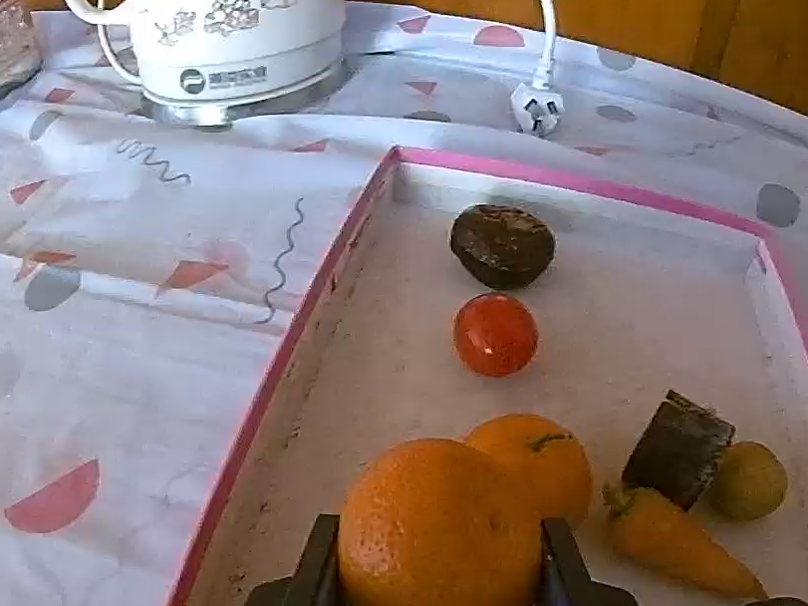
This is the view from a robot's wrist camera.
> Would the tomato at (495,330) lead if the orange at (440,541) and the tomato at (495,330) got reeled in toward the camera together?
No.
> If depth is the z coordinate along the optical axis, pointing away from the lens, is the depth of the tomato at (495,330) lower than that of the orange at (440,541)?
No.
